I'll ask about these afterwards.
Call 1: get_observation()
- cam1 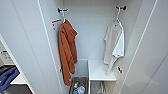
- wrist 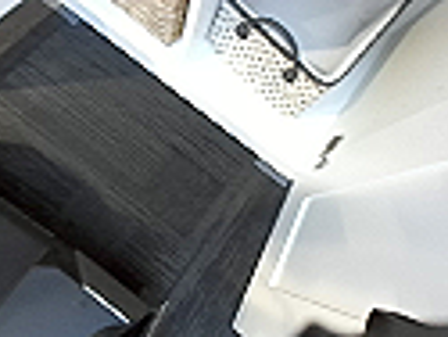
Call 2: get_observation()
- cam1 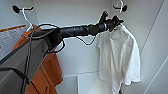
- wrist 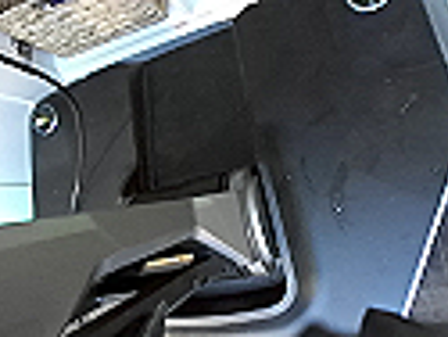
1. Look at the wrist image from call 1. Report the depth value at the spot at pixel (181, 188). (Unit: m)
0.79 m
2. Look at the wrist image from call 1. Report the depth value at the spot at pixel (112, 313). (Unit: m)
0.46 m
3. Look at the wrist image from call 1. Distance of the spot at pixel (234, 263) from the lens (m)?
0.79 m
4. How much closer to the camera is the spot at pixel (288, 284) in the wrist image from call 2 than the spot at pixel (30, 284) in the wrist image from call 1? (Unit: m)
0.08 m
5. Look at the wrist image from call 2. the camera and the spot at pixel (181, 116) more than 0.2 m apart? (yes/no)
yes
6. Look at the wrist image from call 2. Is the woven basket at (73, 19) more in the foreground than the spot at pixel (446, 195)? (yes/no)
no
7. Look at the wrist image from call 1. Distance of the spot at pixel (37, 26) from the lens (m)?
0.78 m
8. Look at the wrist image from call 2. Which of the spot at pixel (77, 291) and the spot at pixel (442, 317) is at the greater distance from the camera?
the spot at pixel (442, 317)
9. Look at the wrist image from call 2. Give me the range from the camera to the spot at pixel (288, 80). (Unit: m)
0.42 m
